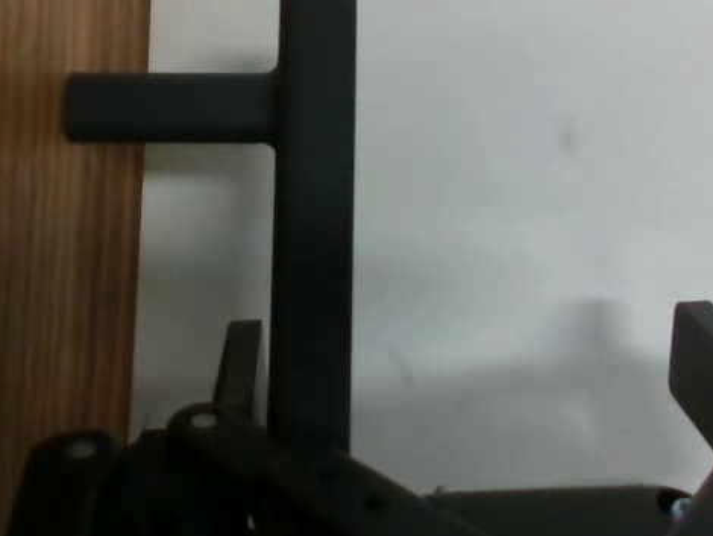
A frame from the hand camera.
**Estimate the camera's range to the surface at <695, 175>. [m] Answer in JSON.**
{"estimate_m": 0.222}

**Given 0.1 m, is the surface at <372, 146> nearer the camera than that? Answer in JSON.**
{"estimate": false}

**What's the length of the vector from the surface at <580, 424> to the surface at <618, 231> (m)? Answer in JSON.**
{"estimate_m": 0.046}

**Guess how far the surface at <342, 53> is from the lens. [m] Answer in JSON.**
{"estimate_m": 0.169}

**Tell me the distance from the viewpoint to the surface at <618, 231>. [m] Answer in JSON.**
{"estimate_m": 0.221}

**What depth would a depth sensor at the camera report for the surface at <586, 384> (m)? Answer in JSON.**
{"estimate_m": 0.217}

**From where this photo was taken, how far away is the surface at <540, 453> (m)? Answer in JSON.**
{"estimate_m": 0.216}

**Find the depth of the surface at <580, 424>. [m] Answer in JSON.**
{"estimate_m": 0.217}

